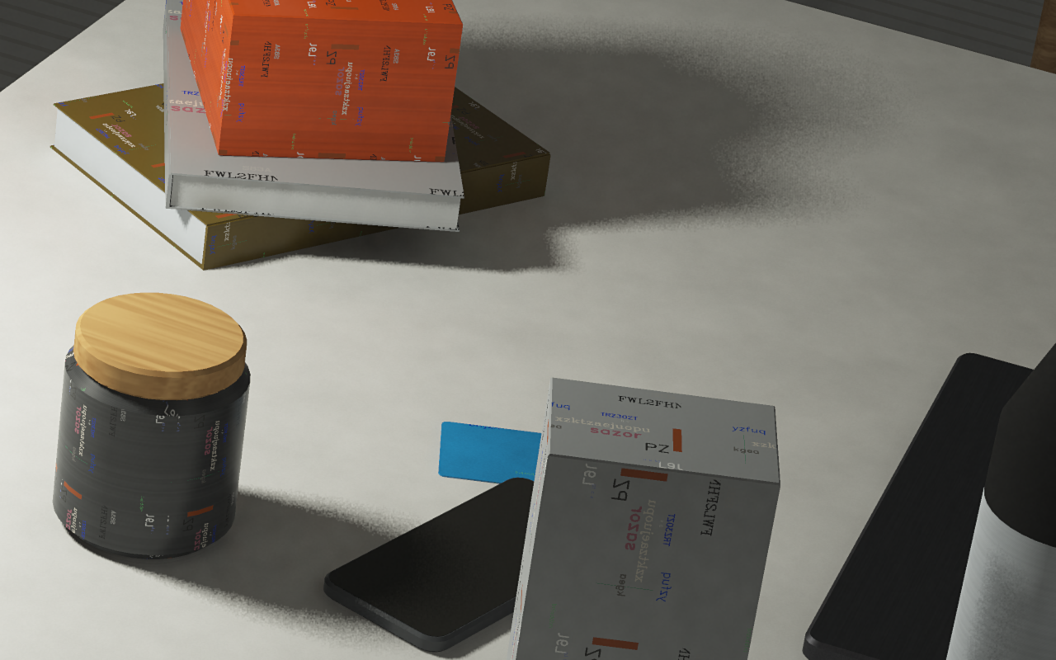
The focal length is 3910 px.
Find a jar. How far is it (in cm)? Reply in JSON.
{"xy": [152, 426], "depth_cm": 176.7}
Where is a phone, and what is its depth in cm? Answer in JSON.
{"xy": [443, 571], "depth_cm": 181.7}
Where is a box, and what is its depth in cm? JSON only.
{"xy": [326, 76], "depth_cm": 206.8}
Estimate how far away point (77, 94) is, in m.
2.234
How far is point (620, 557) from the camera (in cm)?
161.3
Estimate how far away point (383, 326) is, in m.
2.038
